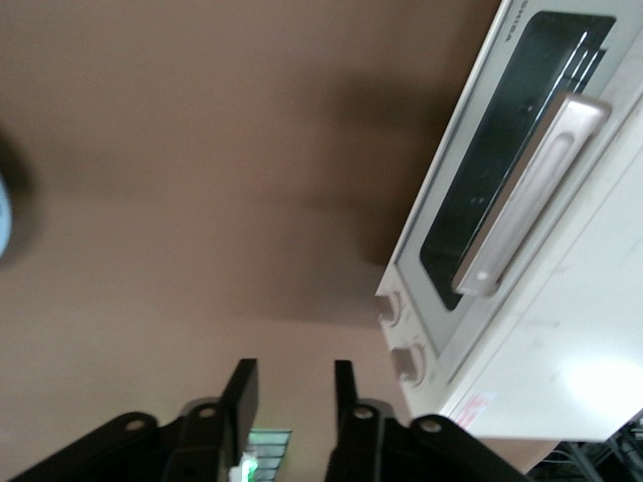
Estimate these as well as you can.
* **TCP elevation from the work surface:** 267 millimeters
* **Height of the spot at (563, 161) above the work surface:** 188 millimeters
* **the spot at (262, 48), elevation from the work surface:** 0 millimeters
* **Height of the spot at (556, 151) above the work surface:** 188 millimeters
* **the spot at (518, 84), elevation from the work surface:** 90 millimeters
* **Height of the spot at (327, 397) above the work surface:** 0 millimeters
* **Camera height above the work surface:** 366 millimeters
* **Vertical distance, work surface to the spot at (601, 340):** 207 millimeters
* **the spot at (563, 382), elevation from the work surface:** 207 millimeters
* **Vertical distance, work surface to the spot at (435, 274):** 113 millimeters
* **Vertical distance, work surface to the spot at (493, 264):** 188 millimeters
